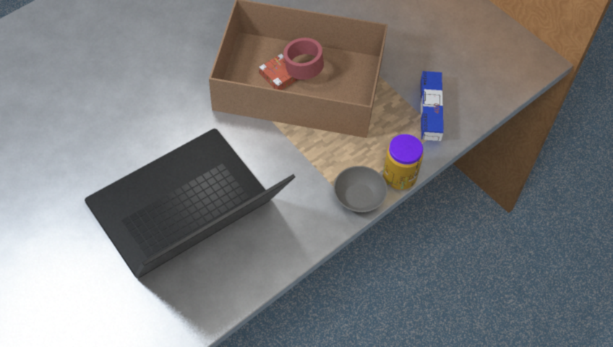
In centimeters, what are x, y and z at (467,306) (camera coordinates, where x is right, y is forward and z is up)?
(49.4, 260.4, -40.8)

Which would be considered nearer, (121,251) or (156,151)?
(121,251)

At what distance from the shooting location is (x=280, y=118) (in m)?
2.022

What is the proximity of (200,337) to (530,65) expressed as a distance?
3.563ft

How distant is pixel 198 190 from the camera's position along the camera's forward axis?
1913mm

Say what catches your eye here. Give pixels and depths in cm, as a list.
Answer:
- jar [403,162]: 185.0 cm

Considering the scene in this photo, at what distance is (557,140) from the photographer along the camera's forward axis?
2.954 m

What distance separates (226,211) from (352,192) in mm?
289

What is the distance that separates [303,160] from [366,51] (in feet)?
1.184

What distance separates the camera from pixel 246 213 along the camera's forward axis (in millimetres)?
1892

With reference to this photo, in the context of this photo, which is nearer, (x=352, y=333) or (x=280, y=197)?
(x=280, y=197)

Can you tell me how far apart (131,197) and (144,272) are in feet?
0.664

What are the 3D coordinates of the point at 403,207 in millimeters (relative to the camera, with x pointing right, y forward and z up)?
(318, 2788, -111)

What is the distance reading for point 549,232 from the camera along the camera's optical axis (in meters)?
2.754

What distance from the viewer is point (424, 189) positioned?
282.9 centimetres

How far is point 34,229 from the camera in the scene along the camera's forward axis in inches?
73.23

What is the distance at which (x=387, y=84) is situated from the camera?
2.112 m
